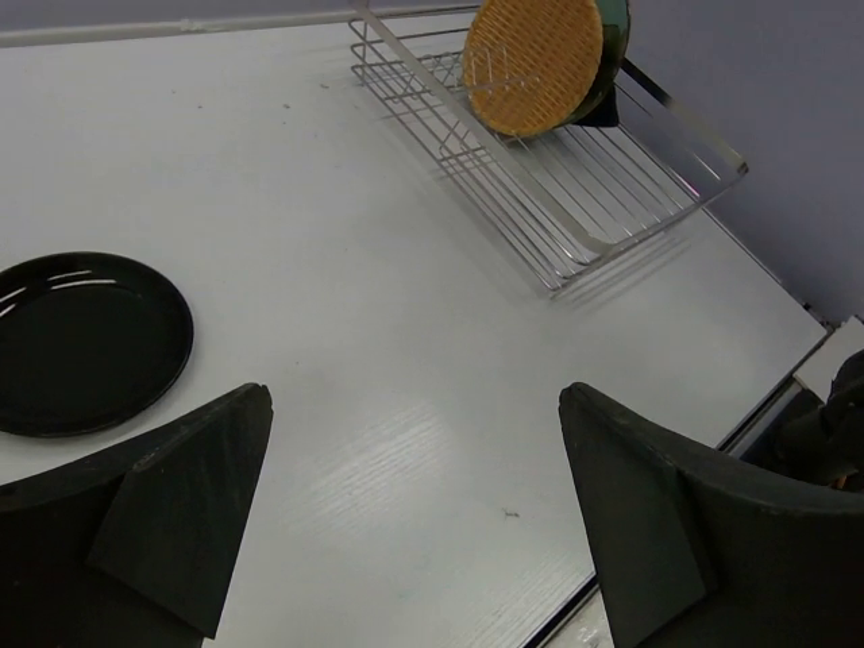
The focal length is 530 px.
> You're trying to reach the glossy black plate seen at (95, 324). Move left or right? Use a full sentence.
From the hand's current position, the glossy black plate seen at (95, 324) is to the left.
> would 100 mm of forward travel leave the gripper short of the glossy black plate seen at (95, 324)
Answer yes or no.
yes
